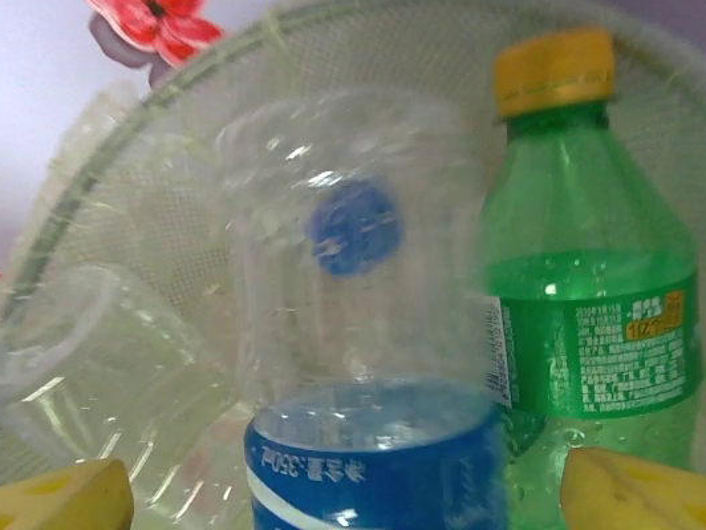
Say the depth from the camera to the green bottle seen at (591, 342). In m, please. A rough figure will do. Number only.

0.13

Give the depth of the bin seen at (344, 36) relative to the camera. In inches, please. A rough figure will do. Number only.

8

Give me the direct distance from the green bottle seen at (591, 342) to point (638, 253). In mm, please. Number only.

25

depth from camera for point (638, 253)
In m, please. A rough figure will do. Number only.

0.13

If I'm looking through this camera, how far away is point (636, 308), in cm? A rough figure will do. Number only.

13

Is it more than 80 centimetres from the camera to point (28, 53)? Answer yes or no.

No.

